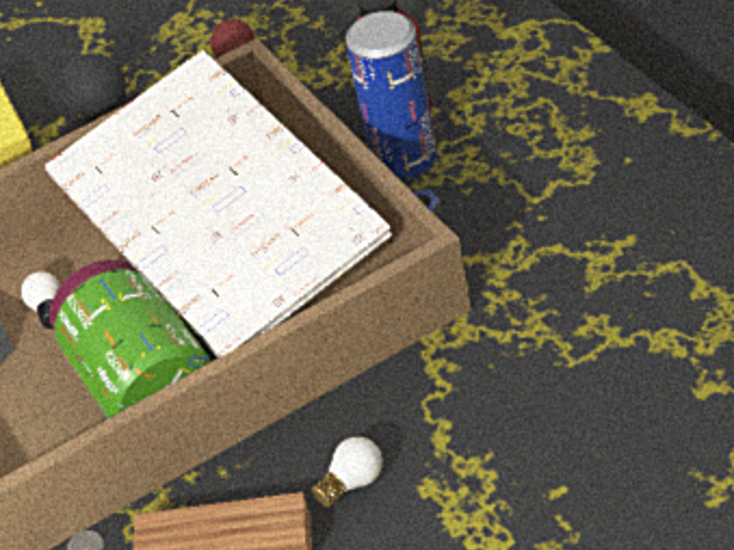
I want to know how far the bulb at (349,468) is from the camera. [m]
About 1.16 m.
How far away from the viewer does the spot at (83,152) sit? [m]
About 1.31 m.
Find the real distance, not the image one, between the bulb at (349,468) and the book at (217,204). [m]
About 0.23 m.
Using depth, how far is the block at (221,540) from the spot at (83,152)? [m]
About 0.34 m.
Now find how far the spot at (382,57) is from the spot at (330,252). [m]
About 0.16 m.
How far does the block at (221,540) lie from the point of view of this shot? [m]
About 1.14 m.
